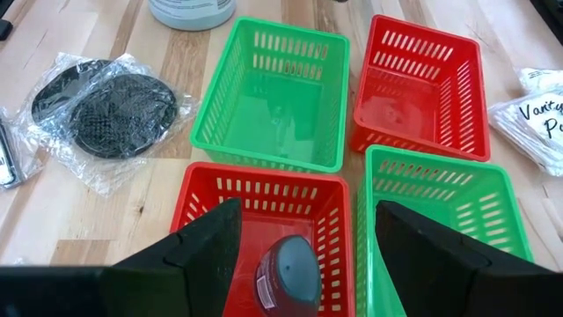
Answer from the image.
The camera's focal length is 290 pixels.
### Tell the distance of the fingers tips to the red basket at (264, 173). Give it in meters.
0.094 m.

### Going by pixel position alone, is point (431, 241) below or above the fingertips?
Below.

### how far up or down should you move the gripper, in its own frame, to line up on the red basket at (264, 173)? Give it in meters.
Down by 0.023 m.

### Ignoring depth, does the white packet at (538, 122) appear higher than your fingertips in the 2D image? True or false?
True.

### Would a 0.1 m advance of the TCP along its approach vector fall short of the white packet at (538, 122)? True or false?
True.

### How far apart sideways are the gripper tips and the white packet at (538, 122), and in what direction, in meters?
Right by 0.248 m.

